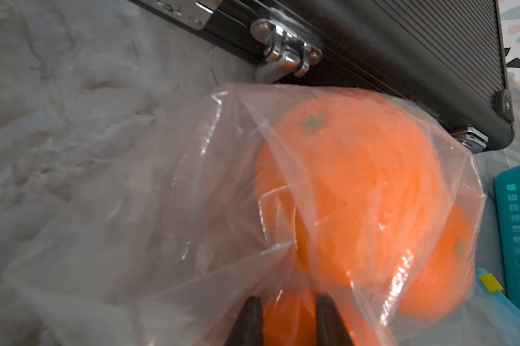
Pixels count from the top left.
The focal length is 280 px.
Query: How much space is there between your fingertips and the orange at (349, 181)? Roughly is fine.
Result: 46 millimetres
